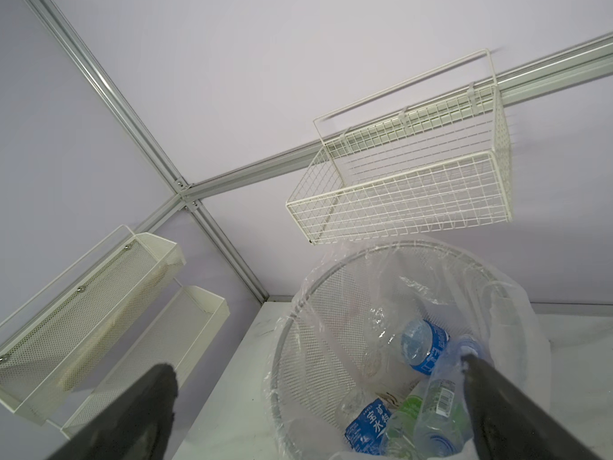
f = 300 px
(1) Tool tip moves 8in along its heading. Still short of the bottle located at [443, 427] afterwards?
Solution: No
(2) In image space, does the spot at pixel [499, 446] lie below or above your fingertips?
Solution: Below
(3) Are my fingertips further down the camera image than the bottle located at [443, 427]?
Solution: No
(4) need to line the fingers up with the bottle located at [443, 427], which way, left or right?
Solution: Right
